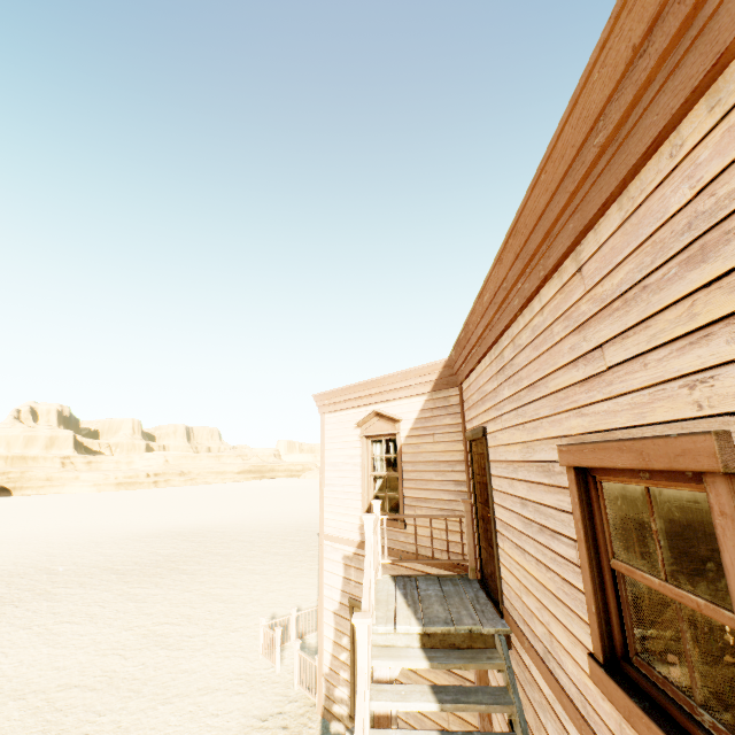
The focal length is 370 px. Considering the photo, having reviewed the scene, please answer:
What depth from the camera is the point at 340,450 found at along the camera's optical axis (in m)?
8.84

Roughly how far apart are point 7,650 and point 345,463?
41.0 feet

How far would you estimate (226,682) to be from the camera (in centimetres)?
930

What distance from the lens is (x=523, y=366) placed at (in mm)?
3254

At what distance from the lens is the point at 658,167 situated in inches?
60.2

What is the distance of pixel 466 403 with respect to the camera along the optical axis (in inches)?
234

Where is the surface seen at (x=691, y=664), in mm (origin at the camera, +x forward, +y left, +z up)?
(1614, -1425, -1304)

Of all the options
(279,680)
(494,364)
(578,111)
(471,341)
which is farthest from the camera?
(279,680)

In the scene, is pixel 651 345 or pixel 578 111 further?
pixel 578 111

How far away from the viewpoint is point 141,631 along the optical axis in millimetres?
12312

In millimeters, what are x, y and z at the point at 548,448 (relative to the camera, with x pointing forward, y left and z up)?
(2779, -1368, -612)

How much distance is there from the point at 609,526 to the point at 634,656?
66cm

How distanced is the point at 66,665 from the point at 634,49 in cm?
1612

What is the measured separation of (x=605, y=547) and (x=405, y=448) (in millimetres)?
5145

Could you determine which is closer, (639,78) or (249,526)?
(639,78)

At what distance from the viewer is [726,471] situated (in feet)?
4.00

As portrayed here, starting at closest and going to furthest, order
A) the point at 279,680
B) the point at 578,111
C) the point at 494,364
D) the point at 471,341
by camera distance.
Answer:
the point at 578,111, the point at 494,364, the point at 471,341, the point at 279,680

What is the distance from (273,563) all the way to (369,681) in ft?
62.8

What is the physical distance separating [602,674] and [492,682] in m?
3.93

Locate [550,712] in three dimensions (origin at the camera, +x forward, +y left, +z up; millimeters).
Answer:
(2951, -1471, -2771)

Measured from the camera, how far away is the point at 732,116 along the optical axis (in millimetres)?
1197

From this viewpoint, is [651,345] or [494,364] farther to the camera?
[494,364]

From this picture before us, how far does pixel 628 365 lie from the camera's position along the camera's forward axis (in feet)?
5.84
